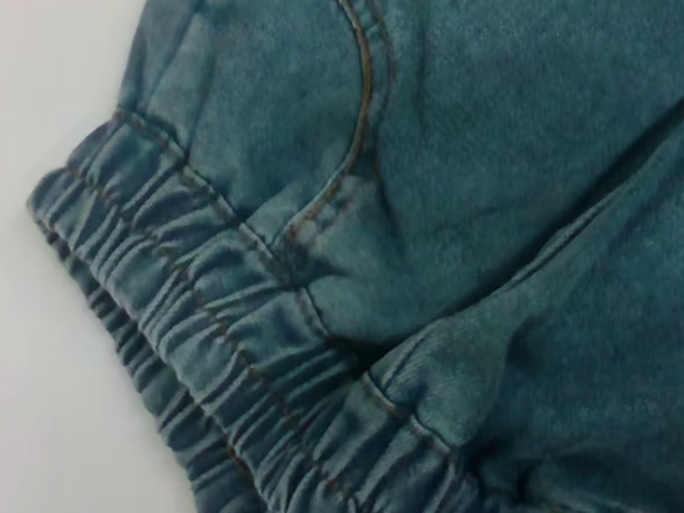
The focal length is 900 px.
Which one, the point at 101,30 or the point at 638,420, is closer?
the point at 638,420

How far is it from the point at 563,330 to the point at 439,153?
0.06 metres

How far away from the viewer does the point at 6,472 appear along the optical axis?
267 mm

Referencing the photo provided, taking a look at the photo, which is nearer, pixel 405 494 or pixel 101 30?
pixel 405 494

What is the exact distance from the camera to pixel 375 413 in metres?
0.24

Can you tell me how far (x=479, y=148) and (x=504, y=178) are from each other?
0.01m

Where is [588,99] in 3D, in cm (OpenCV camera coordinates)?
(7.2, -4.6, 26.0)

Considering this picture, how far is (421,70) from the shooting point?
268mm

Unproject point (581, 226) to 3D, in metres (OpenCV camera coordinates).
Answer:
(0.063, -0.008, 0.237)

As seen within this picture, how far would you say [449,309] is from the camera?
25.2 centimetres

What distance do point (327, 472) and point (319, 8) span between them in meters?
0.14

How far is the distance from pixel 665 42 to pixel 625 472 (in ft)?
0.40

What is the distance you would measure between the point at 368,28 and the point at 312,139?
0.126 ft

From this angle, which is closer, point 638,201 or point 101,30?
point 638,201

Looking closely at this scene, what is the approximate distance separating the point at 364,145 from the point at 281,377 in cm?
7.3

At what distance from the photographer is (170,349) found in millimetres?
253

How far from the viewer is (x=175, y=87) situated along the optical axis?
0.28 m

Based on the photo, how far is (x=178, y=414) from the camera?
0.26 m

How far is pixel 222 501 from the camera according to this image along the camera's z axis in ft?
0.83

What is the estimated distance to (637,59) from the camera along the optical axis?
0.26 m

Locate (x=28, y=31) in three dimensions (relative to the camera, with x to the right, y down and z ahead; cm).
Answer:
(-10.0, -7.2, 29.3)
